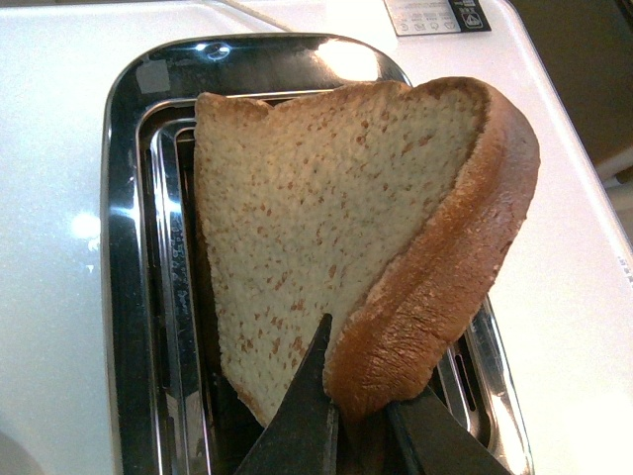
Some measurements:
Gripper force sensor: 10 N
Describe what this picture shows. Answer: A dark gripper holds a slice of bread by its crust over a shiny metallic appliance, probably a toaster, on a white surface.
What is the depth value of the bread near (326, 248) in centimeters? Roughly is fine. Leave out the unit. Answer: 12
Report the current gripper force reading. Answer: The gripper force reading is 10 N.
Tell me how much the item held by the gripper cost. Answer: I can't tell its price from a photo.
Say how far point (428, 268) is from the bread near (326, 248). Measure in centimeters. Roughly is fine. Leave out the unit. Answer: 5
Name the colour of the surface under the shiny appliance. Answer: White.
